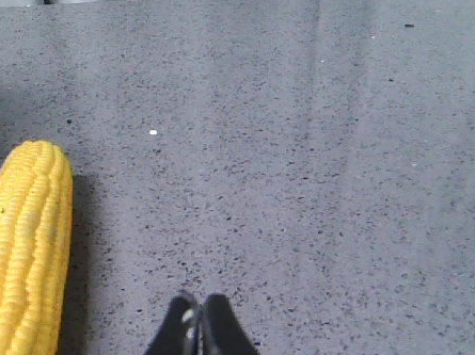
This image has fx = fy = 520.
How far is the fingertip position from the corn, in centimetres? Tell me briefly. -> The corn is located 14 cm from the end effector's fingertips.
